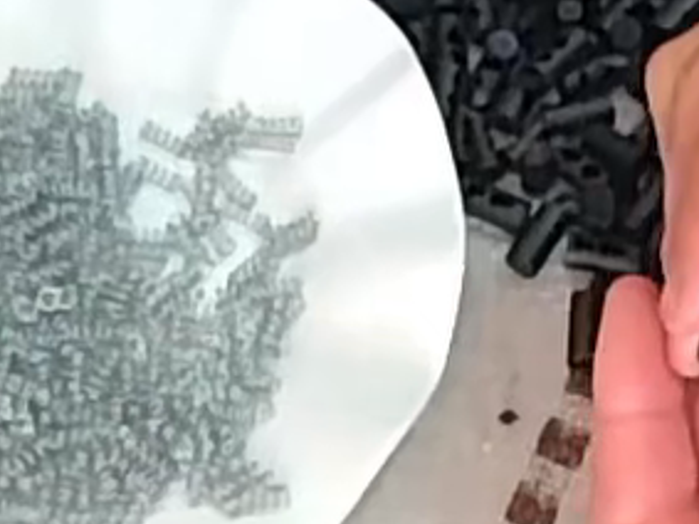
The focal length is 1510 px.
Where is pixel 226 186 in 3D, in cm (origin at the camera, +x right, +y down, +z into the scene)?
(-3.1, -1.9, 38.1)

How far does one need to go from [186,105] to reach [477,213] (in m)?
0.08

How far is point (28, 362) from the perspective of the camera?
354mm

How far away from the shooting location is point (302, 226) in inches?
14.55

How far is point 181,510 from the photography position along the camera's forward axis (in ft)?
1.09

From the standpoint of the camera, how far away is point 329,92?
1.235 feet

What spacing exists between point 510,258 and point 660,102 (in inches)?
3.32

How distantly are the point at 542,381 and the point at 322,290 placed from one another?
0.06 meters

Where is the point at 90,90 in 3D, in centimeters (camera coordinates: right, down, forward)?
(-6.7, -4.4, 39.2)

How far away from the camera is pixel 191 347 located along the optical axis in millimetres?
360

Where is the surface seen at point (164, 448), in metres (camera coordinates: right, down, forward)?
(-0.042, 0.042, 0.343)

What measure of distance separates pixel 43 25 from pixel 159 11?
30 millimetres

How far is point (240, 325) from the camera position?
36.3cm

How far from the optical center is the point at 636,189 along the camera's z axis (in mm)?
370

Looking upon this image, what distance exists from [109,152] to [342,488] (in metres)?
0.11

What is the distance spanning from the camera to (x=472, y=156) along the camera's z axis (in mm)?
376

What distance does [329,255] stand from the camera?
1.196ft
